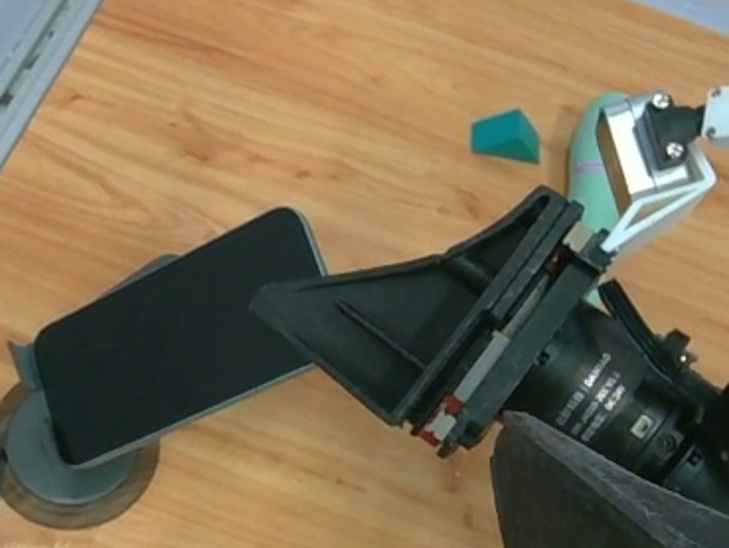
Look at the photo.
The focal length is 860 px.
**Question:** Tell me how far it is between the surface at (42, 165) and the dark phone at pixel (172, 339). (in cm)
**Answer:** Approximately 22.0 centimetres.

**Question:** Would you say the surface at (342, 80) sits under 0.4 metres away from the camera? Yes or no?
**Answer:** No.

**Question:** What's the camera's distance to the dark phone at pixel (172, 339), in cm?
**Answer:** Approximately 37.0 centimetres.

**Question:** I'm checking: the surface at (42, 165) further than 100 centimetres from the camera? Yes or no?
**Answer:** No.

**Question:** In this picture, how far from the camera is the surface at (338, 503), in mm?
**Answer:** Approximately 473 millimetres.

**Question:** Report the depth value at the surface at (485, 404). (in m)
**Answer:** Approximately 0.295 metres.

